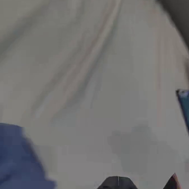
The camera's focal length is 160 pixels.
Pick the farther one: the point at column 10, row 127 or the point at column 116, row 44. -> The point at column 116, row 44
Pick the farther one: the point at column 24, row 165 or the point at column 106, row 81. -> The point at column 106, row 81
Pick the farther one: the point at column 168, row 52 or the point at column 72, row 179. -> The point at column 168, row 52
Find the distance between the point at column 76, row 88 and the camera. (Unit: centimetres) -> Approximately 26.7 centimeters
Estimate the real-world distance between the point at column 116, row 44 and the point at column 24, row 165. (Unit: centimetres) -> Approximately 31.8 centimeters
